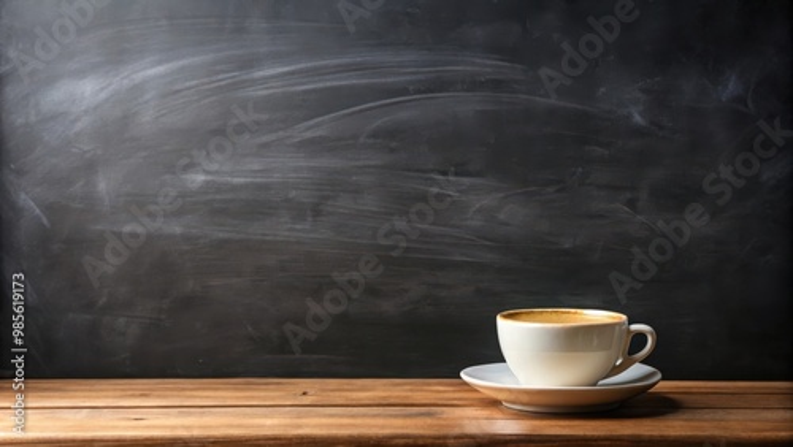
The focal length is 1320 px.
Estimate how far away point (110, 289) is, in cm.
116.3
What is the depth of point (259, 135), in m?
1.161
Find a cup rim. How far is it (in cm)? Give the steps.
Pixel: (565, 311)
Edge pixels: (497, 316), (627, 317)
Apparent span = √((627 - 497)² + (317 - 316)²) = 130 px
Real span ≈ 10.3 cm
Depth = focal length × real span / apparent span = 1320 × 10.3 / 130 = 104.6 cm
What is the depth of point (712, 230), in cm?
116.8
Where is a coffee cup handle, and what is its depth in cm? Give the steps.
Pixel: (636, 355)
Edge pixels: (606, 378), (649, 327)
Apparent span = √((649 - 606)² + (378 - 327)²) = 67 px
Real span ≈ 5.2 cm
Depth = focal length × real span / apparent span = 1320 × 5.2 / 67 = 102.4 cm
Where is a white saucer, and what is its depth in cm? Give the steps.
Pixel: (560, 395)
Edge pixels: (460, 376), (654, 385)
Apparent span = √((654 - 460)² + (385 - 376)²) = 194 px
Real span ≈ 14.6 cm
Depth = focal length × real span / apparent span = 1320 × 14.6 / 194 = 99.3 cm
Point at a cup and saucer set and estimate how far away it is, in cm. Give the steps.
Pixel: (565, 362)
Edge pixels: (460, 371), (649, 354)
Apparent span = √((649 - 460)² + (371 - 354)²) = 190 px
Real span ≈ 14.4 cm
Depth = focal length × real span / apparent span = 1320 × 14.4 / 190 = 100.0 cm
